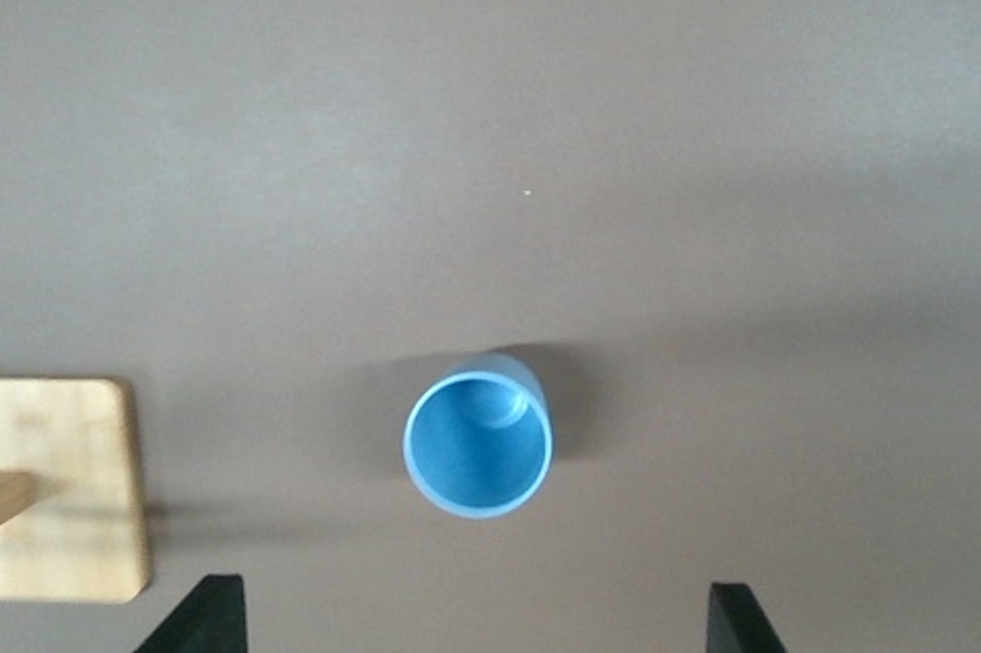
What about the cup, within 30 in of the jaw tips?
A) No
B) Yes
B)
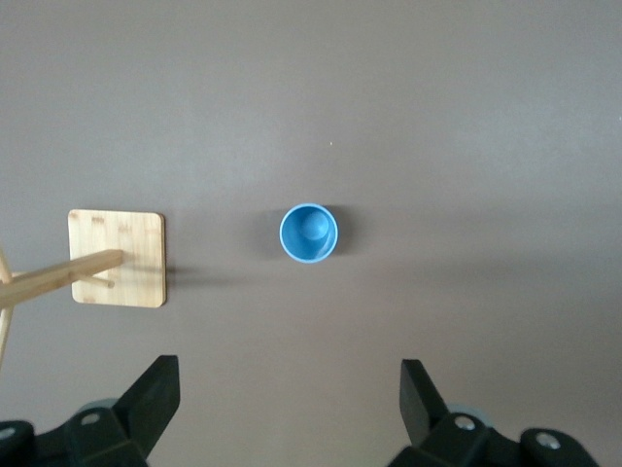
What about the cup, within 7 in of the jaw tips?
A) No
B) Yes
A)
